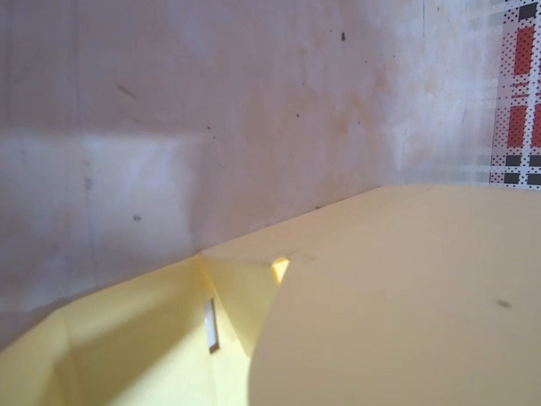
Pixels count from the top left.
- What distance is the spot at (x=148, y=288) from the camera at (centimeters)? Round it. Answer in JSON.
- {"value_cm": 9}
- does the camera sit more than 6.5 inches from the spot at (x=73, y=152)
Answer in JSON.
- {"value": false}
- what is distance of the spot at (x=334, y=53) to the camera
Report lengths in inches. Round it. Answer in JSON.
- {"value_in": 6}
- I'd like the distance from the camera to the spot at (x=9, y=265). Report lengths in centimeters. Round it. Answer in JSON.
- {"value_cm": 7}
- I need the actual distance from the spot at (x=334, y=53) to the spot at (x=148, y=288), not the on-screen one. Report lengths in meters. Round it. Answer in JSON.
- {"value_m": 0.13}
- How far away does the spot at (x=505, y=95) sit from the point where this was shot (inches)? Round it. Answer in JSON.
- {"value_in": 21}
